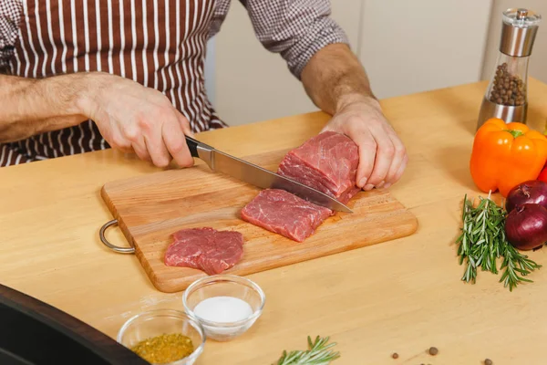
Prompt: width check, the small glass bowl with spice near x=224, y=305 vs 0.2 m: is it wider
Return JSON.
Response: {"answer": false}

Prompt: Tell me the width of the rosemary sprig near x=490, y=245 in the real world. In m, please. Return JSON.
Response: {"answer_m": 0.06}

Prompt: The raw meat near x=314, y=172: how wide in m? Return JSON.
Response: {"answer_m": 0.09}

